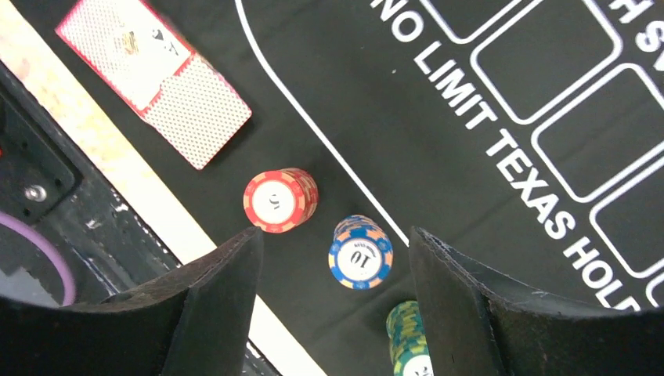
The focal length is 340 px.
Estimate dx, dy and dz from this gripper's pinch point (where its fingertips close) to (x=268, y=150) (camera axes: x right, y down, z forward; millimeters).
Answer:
(-56, -61, 131)

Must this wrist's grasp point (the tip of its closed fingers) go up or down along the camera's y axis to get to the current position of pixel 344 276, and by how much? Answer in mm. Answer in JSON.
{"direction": "down", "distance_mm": 28}

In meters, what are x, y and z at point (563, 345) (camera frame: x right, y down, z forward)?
(0.033, 0.022, 0.049)

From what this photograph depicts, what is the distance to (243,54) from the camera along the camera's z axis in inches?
10.67

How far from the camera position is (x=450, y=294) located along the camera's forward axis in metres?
0.095

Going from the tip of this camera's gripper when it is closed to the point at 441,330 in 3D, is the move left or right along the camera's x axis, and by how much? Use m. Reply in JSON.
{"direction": "right", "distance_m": 0.034}

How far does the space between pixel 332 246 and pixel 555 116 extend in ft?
0.660

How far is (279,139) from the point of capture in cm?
27.8

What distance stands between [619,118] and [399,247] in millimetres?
196

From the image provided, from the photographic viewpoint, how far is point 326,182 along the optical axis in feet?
0.918

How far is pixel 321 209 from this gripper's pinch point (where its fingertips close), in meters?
0.136

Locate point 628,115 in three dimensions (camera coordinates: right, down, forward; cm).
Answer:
(22.3, -5.9, 25.8)

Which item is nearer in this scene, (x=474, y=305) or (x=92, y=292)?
(x=474, y=305)

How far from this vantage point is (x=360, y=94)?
269 mm

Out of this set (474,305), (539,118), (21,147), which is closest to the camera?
(474,305)

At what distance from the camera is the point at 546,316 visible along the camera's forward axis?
5.3 cm

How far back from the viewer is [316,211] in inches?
11.15

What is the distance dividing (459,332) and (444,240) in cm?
19.9

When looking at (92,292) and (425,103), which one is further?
(92,292)

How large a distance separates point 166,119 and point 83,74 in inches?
3.65

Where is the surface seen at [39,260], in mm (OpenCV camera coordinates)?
(-264, 60, 297)

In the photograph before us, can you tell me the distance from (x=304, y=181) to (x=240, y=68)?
0.115 m

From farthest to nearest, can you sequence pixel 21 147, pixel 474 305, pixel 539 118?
1. pixel 21 147
2. pixel 539 118
3. pixel 474 305

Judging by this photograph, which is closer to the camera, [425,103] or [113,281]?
[425,103]

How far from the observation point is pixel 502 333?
0.216 ft

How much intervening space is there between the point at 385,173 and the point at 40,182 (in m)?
0.292

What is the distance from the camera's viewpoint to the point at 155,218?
0.961 ft
